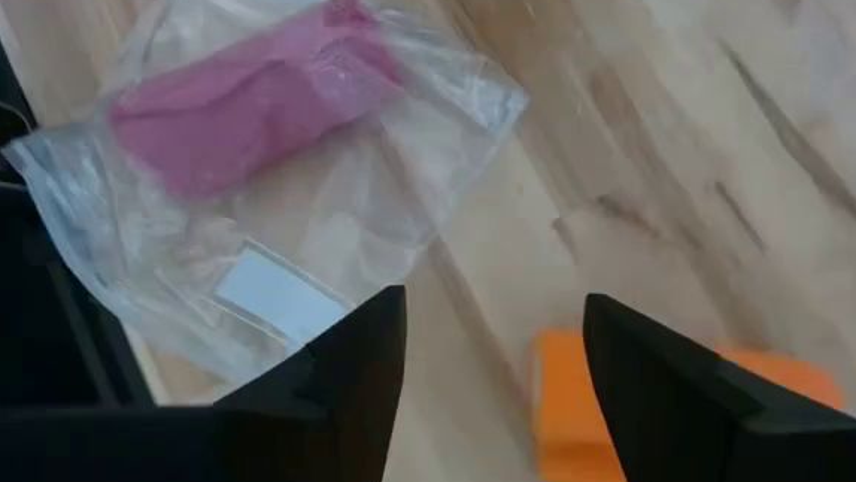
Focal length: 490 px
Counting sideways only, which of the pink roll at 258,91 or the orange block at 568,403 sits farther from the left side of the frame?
the orange block
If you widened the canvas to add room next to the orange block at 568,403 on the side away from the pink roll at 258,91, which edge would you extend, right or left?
right
